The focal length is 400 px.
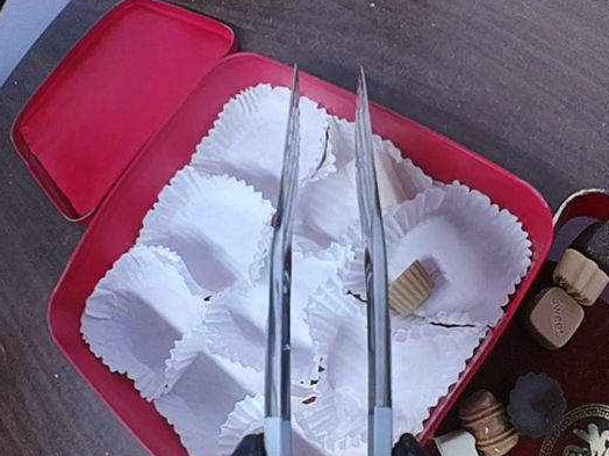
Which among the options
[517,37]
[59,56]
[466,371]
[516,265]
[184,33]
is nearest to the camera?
[466,371]

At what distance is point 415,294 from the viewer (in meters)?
0.171

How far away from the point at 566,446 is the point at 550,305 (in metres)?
0.074

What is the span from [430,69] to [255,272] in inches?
6.47

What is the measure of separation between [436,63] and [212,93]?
0.140 m

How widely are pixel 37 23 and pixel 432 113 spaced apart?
504 mm

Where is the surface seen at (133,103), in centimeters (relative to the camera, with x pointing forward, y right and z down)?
(28.4, -13.7, -9.9)

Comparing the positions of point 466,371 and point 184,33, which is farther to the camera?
point 184,33

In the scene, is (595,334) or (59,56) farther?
(59,56)

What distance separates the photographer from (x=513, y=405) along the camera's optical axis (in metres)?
0.143

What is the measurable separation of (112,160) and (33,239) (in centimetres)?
10.2

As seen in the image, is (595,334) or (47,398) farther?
(47,398)

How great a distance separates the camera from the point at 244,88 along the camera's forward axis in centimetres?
21.9

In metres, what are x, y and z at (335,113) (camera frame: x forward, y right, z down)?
(0.198, 0.016, -0.059)

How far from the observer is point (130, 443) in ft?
0.671

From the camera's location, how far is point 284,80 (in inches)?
8.01

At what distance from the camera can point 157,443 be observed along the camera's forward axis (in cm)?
14.9

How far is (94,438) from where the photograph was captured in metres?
0.212

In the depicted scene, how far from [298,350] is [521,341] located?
11.1 cm

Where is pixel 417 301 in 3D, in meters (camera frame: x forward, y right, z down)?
(0.170, 0.051, 0.033)

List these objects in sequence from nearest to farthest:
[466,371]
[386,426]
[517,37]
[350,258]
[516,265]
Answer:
[386,426], [466,371], [516,265], [350,258], [517,37]

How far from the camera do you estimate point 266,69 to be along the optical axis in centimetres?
20.0

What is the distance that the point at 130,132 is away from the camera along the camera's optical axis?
274 mm
